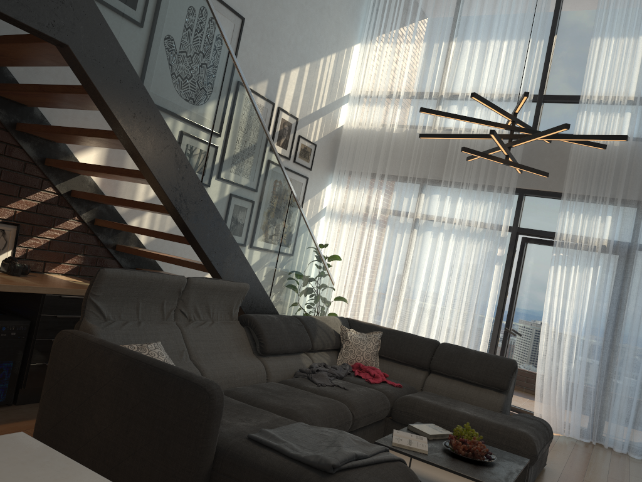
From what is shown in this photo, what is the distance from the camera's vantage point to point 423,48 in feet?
22.8

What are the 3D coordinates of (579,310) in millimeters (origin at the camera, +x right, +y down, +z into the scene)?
(2650, 710, 5698)

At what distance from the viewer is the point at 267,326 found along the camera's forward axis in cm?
397

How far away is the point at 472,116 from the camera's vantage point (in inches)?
254

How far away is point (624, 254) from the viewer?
5513 mm

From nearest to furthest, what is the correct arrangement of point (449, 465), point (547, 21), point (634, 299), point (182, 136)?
point (449, 465) → point (182, 136) → point (634, 299) → point (547, 21)

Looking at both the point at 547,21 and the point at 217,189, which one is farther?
the point at 547,21

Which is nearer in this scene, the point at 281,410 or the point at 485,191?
the point at 281,410

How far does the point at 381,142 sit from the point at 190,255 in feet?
9.99

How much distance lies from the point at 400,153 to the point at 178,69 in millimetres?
3993

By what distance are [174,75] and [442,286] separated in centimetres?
423

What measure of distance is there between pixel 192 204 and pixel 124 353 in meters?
1.24

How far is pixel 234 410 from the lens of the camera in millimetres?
2814

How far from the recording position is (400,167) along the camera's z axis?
681 centimetres

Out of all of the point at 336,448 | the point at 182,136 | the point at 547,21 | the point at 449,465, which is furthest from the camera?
the point at 547,21

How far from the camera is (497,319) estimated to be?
6251mm

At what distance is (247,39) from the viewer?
5.53 metres

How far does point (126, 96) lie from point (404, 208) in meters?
4.26

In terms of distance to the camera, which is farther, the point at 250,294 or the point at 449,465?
the point at 250,294

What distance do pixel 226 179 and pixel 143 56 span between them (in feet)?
3.33

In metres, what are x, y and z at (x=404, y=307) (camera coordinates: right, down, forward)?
(0.98, 0.78, 6.53)

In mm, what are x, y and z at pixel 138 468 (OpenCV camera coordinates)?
(-778, 970, 2374)

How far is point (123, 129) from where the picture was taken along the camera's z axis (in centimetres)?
300
